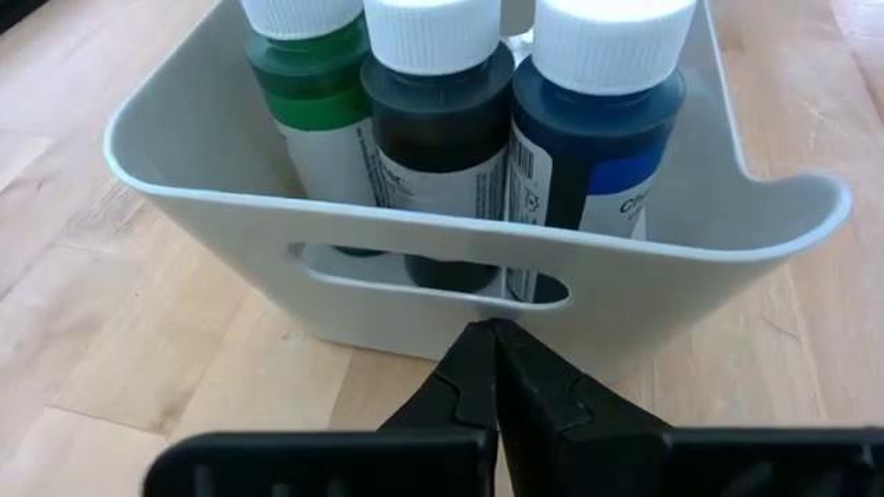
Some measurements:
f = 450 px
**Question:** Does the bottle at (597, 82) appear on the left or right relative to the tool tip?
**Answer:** right

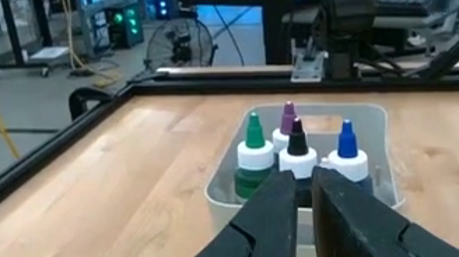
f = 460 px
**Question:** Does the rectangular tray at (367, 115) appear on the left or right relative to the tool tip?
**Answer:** right

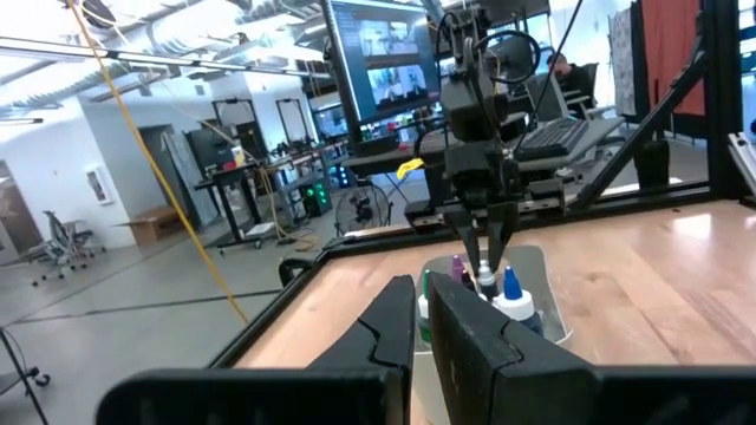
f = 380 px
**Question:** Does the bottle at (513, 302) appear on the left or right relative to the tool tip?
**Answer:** right

